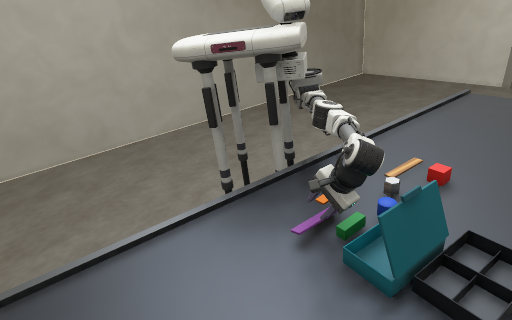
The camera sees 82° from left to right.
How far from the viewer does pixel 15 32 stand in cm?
306.6

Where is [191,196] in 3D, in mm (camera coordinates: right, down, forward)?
(-573, 324, 2600)

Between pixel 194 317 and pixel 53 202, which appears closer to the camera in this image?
pixel 194 317

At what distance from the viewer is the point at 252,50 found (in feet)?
3.442

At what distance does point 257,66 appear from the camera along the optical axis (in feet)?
3.897

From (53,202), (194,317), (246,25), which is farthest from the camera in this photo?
(246,25)

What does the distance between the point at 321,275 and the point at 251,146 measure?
9.116 feet

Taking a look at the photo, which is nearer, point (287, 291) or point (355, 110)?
point (287, 291)

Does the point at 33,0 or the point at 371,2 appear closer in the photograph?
the point at 33,0

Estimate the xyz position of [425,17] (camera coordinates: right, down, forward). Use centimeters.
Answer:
(275.5, -231.6, 476.1)

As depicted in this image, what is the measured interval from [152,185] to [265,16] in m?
3.209

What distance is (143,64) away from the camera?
12.549 ft

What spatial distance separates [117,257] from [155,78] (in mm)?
3551

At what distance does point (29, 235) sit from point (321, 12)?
5.134 m

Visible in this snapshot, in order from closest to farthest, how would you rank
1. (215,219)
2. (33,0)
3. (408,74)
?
(215,219), (33,0), (408,74)

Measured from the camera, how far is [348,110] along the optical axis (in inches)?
163.02

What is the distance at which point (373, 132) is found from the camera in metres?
1.334

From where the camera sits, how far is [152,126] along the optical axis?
162.97 inches

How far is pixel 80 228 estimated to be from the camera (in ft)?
7.780

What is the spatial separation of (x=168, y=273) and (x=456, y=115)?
1.491 metres

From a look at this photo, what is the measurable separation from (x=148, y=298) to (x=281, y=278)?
31.8cm

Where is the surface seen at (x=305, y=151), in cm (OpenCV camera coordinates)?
(52.9, -9.1, 313.0)

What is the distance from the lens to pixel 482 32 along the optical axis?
420.0 cm
